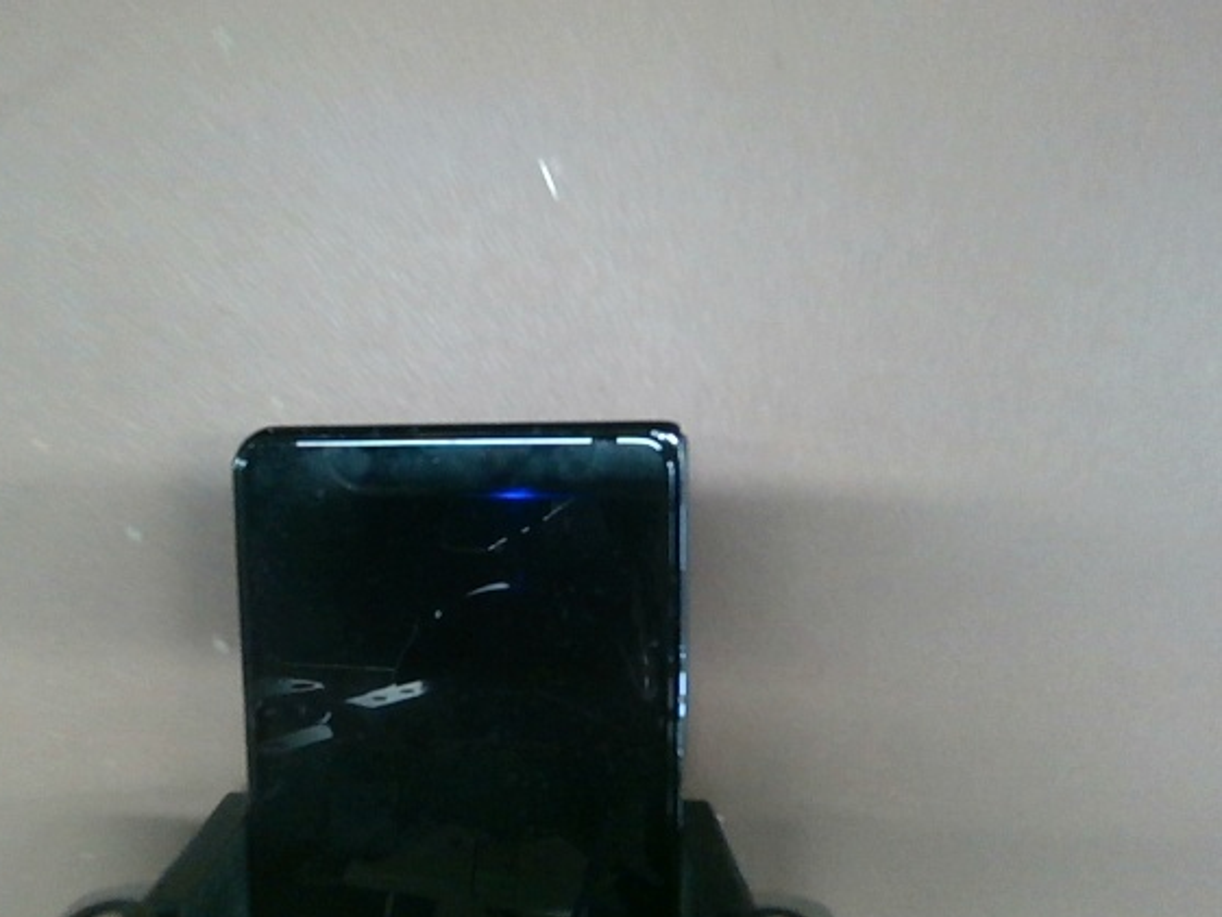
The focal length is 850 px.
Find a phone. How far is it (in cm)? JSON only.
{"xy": [465, 589], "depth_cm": 13.1}
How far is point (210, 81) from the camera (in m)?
0.138
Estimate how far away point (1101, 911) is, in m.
0.153
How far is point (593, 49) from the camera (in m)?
0.137
